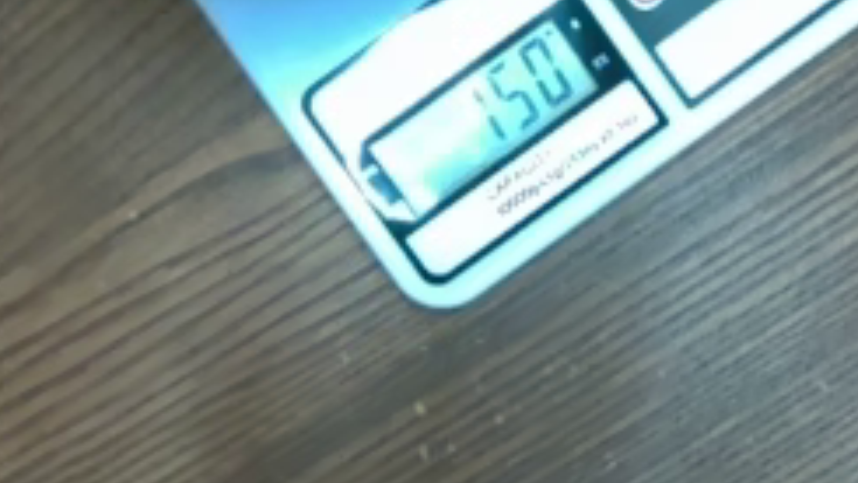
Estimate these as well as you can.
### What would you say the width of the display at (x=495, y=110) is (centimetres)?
I'd estimate 2.0 centimetres.

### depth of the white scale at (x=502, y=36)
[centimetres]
26.6 centimetres or so.

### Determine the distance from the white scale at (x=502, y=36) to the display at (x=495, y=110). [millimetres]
That's roughly 17 millimetres.

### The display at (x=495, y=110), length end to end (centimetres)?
I'd put the display at (x=495, y=110) at 5.2 centimetres.

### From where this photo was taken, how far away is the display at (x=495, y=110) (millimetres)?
Looks like 267 millimetres.

